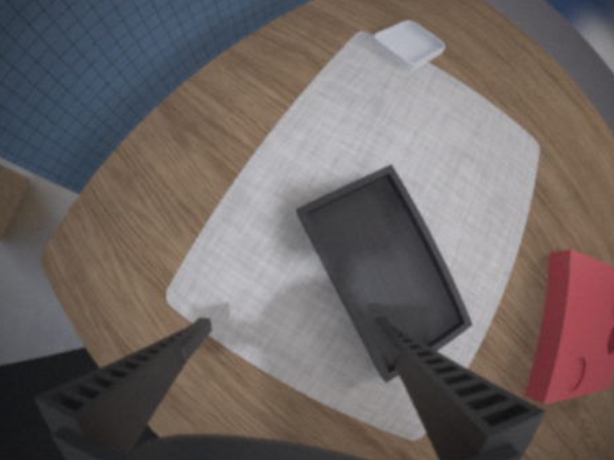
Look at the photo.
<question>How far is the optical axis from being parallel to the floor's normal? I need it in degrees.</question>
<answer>roughly 11°</answer>
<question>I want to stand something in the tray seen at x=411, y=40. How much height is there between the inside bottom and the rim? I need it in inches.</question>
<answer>roughly 0.3 inches</answer>
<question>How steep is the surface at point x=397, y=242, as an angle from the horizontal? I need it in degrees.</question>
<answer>roughly 0°</answer>
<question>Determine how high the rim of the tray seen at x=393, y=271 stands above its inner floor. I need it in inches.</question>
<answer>roughly 0.4 inches</answer>
